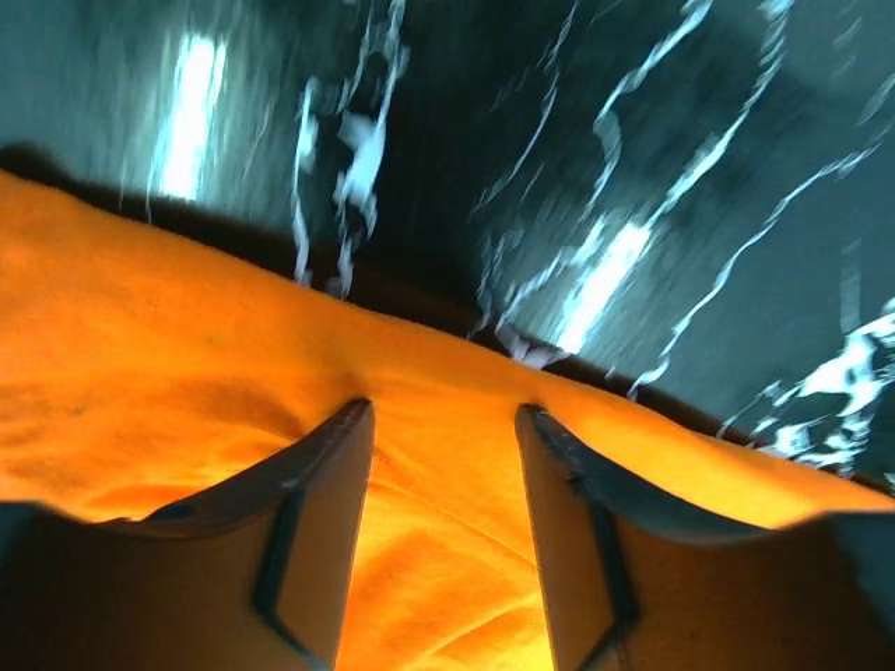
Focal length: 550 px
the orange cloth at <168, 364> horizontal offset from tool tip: Left by 2.6 inches.
